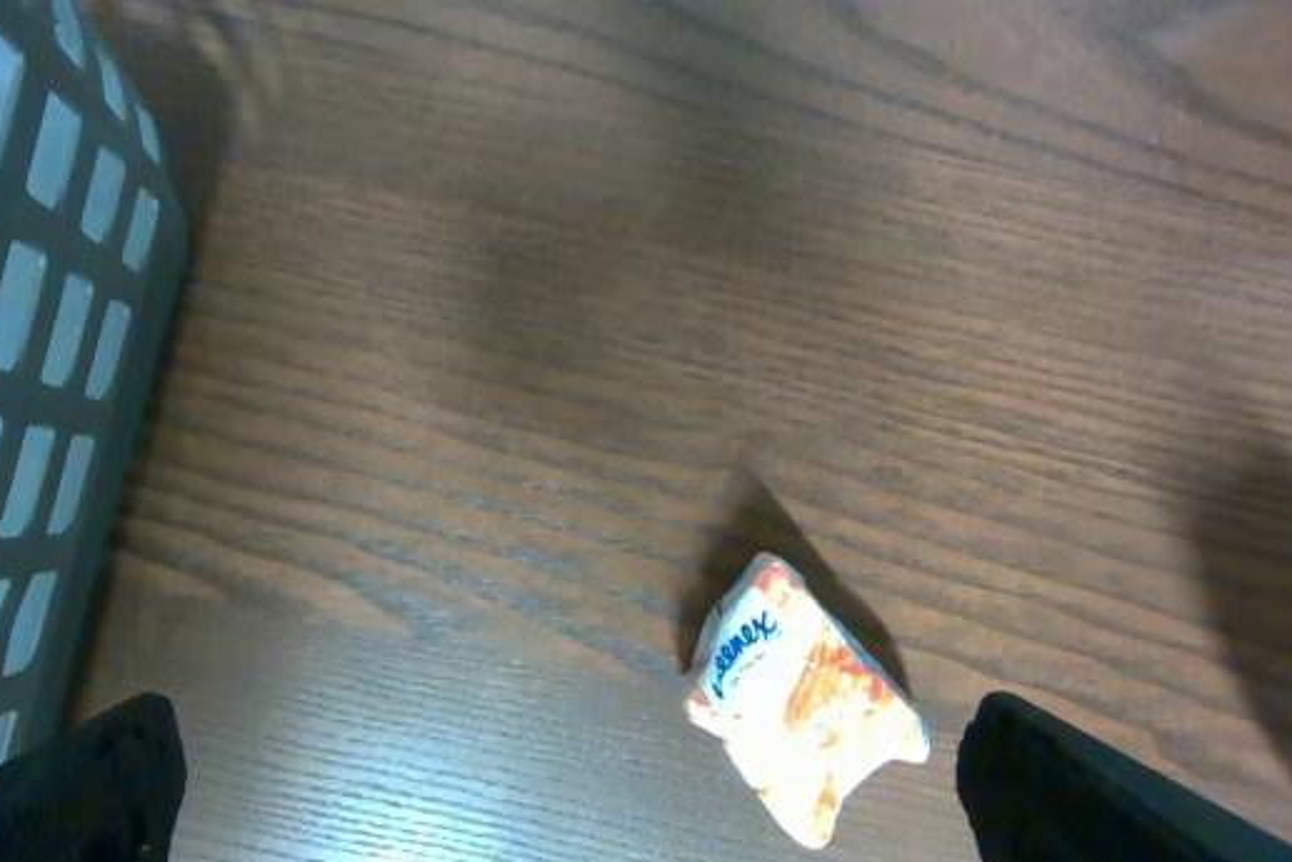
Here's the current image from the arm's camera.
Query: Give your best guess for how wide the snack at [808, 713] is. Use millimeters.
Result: approx. 60 millimeters
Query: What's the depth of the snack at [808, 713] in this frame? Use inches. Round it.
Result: approx. 8 inches
